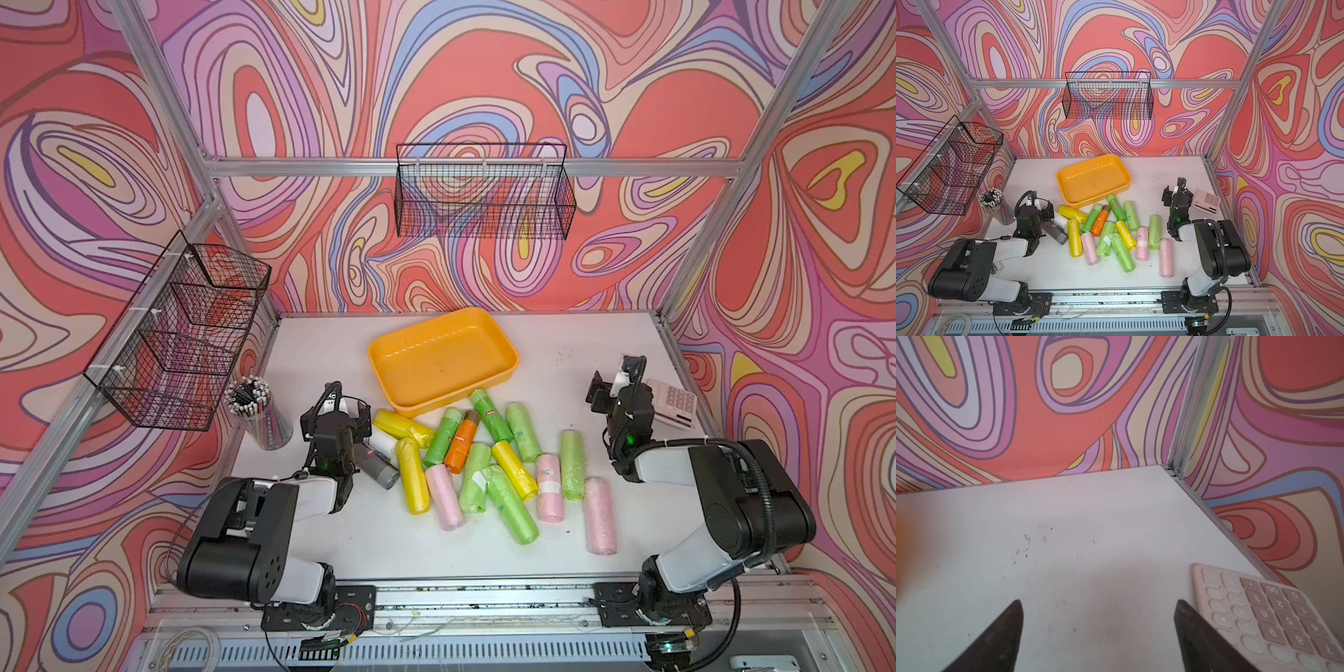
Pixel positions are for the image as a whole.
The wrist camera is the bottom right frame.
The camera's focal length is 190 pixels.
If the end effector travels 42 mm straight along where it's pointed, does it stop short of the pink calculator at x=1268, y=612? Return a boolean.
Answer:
true
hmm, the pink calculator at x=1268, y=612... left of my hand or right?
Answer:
right
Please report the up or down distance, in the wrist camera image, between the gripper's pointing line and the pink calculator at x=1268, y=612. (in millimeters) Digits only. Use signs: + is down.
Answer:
92
